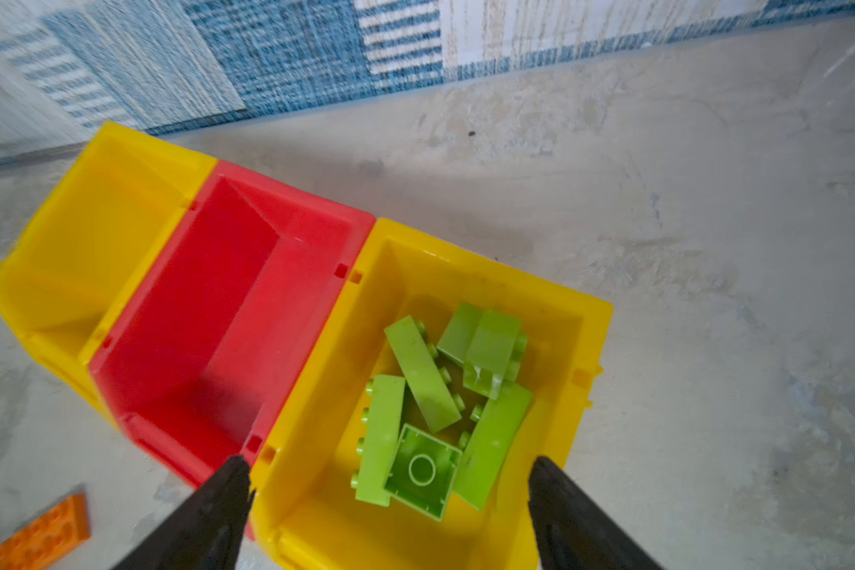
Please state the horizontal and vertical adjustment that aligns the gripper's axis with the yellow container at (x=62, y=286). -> 25.2 centimeters to the left, 2.5 centimeters down
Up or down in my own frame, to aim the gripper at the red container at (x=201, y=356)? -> down
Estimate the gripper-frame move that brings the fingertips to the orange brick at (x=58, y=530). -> 23.3 centimeters to the left, 16.1 centimeters down, 8.3 centimeters forward
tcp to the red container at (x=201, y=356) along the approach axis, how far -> 14.2 centimeters
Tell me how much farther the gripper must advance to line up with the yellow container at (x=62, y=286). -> 17.6 centimeters
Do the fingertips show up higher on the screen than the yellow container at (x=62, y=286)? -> no
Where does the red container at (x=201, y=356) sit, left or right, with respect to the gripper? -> left
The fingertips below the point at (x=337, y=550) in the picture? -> no
